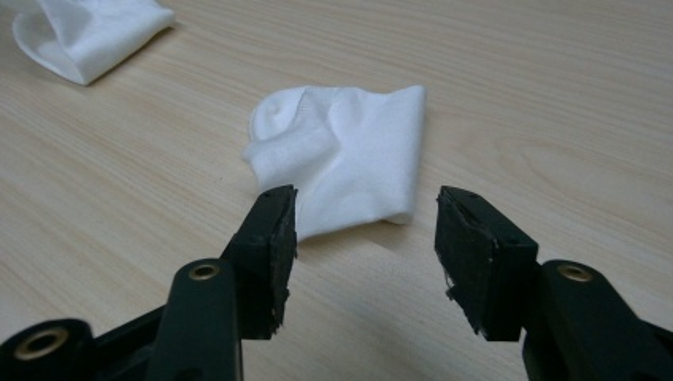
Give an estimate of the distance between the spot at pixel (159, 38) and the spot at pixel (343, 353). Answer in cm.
25.2 cm
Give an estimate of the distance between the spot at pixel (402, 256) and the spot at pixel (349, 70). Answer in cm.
13.4 cm
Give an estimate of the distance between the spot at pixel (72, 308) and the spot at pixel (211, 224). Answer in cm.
6.4 cm
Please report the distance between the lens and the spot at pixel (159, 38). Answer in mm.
254 mm
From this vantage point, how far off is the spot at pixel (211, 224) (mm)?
164 mm
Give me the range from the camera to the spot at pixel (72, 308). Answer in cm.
14.0 cm
